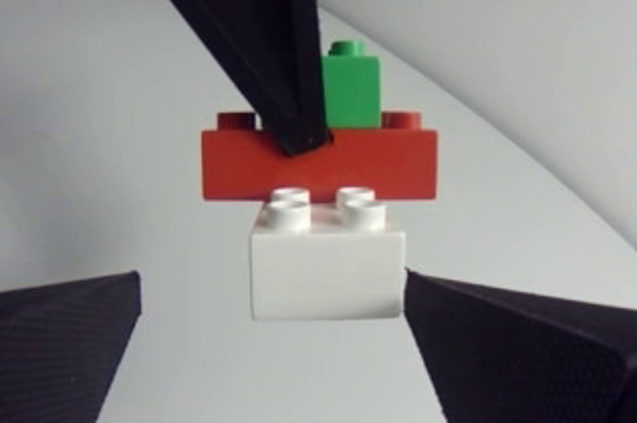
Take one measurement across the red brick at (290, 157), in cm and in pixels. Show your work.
Actual size: about 6.3 cm
Edge pixels: (202, 156), (436, 160)
Apparent size = sqrt((436 - 202)^2 + (160 - 156)^2) = 234 px
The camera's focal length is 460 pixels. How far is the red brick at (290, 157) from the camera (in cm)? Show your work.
Depth = focal length * actual size / apparent size = 460 * 6.3 / 234 = 12.4 cm
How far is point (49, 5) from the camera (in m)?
0.521
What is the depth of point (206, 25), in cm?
10.5
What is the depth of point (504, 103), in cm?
63.9
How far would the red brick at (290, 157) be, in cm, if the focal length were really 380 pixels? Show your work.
Depth = focal length * actual size / apparent size = 380 * 6.3 / 234 = 10.2 cm
